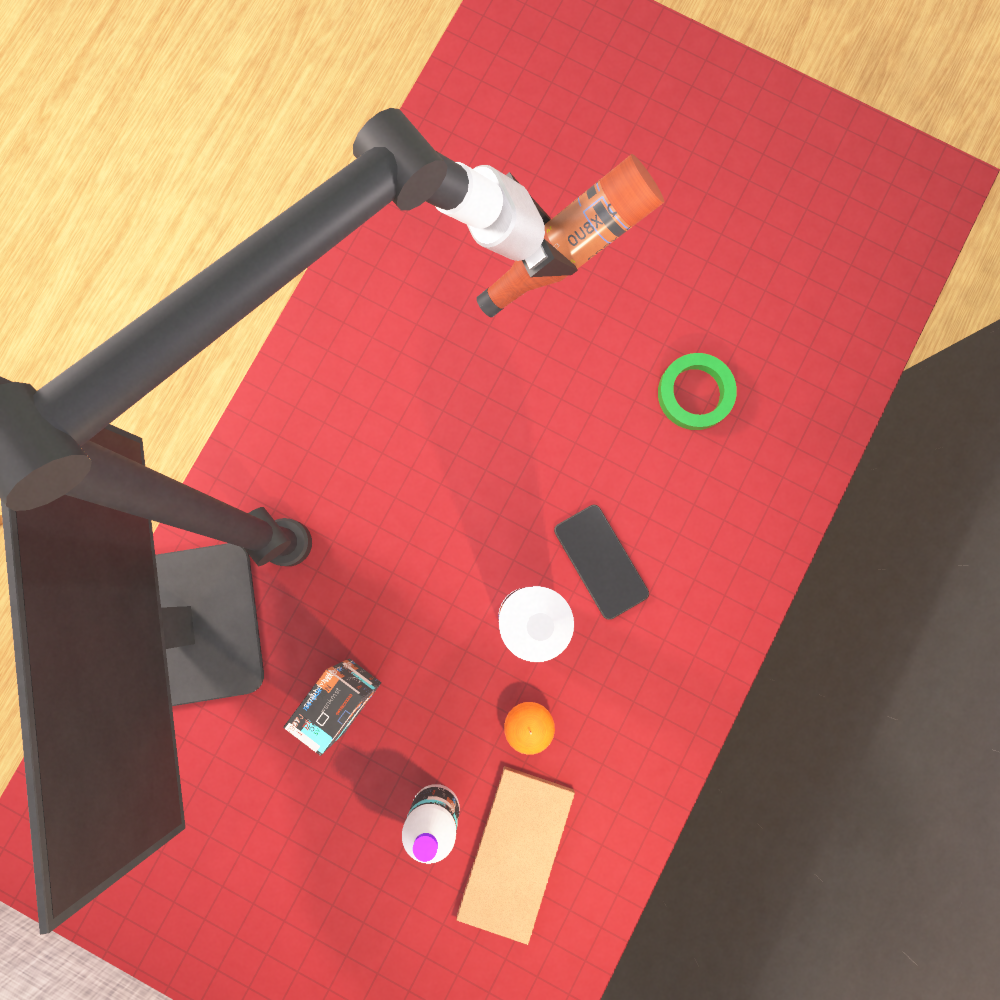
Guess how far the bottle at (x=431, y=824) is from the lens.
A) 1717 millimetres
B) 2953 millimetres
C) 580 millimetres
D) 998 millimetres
D) 998 millimetres
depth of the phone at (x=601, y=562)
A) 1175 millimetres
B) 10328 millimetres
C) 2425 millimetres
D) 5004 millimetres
A) 1175 millimetres
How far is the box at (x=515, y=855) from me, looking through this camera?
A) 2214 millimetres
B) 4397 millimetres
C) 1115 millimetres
C) 1115 millimetres
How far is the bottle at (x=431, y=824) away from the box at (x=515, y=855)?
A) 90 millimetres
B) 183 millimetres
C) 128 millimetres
B) 183 millimetres
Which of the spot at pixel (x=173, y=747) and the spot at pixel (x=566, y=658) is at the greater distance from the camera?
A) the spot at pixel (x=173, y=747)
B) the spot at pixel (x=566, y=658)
B) the spot at pixel (x=566, y=658)
